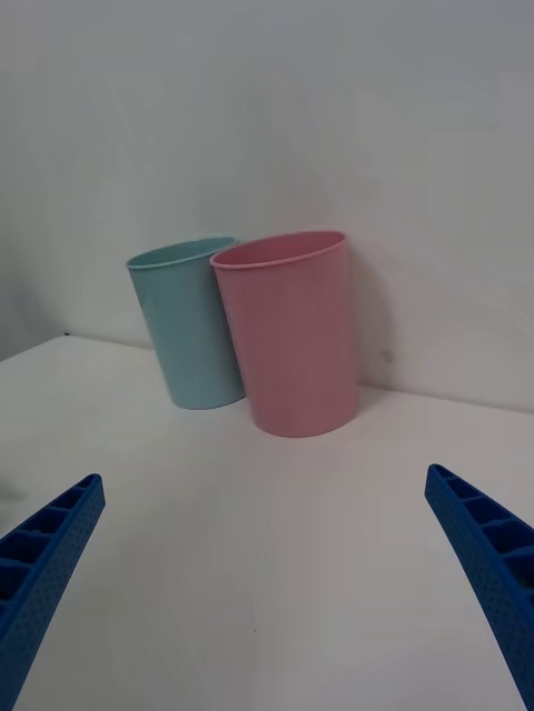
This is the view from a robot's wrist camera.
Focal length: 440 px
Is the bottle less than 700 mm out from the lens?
bottle not found
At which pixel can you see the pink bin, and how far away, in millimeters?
column 292, row 332, 479 mm
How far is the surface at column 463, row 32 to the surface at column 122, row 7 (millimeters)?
466
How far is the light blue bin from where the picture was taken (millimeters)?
585
